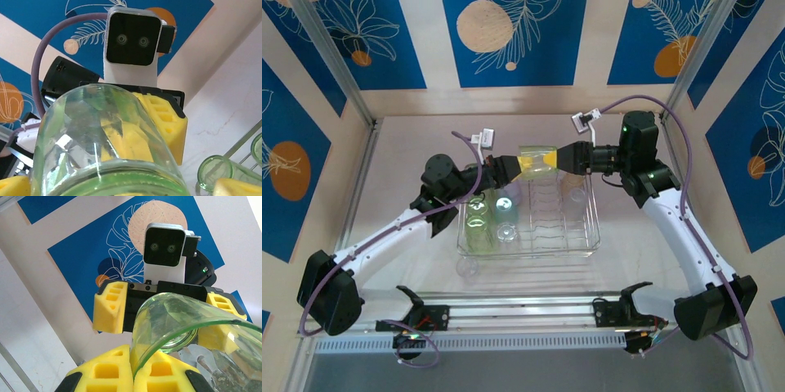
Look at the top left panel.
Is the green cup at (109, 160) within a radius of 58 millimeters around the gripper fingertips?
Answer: yes
